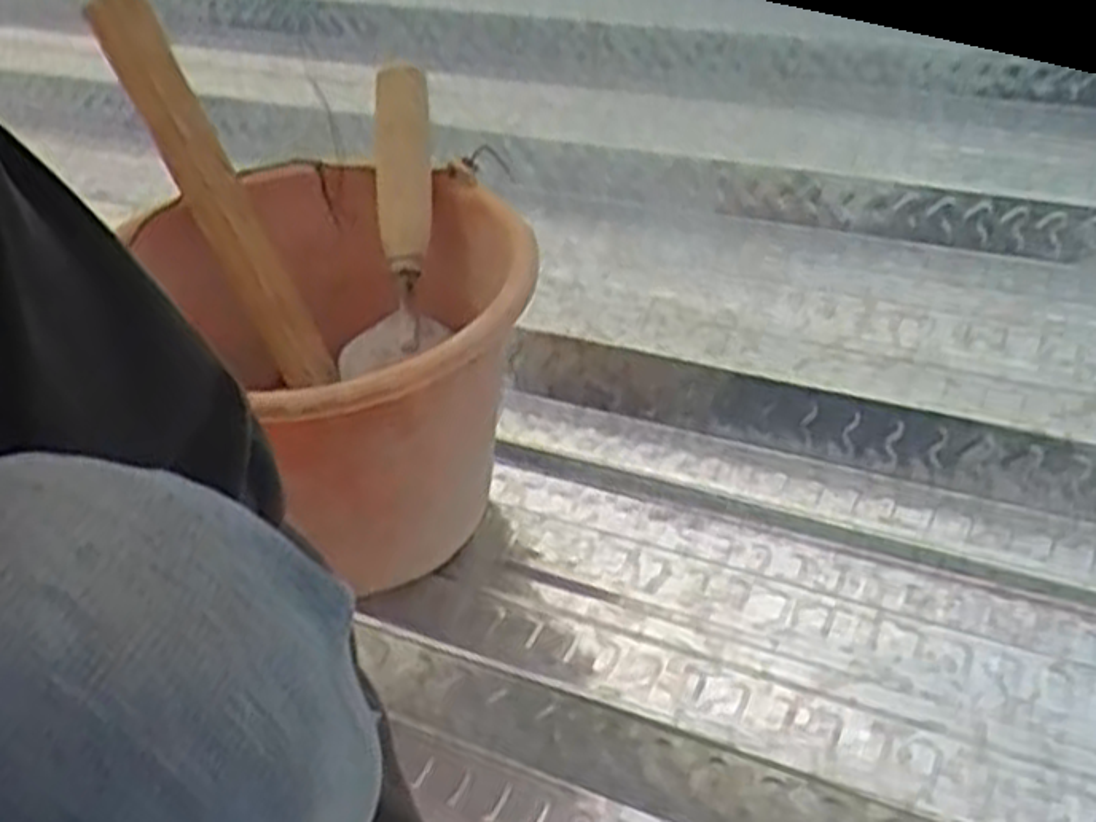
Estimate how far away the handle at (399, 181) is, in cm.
76.2
